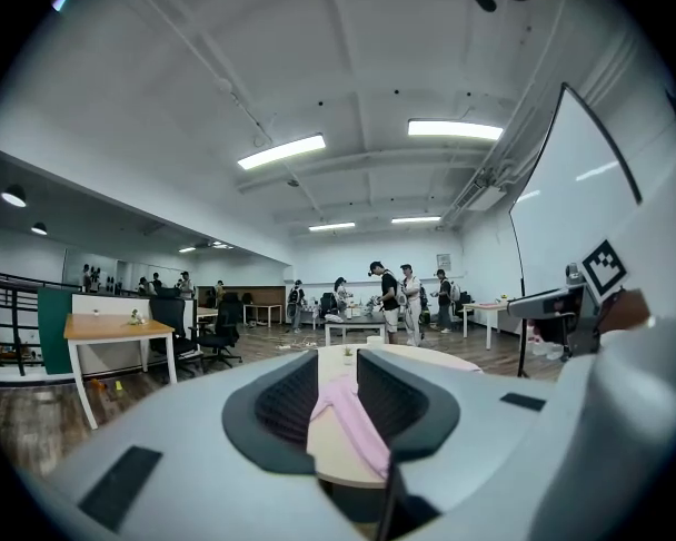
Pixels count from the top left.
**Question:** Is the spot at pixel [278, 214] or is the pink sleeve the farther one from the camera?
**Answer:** The spot at pixel [278, 214] is farther.

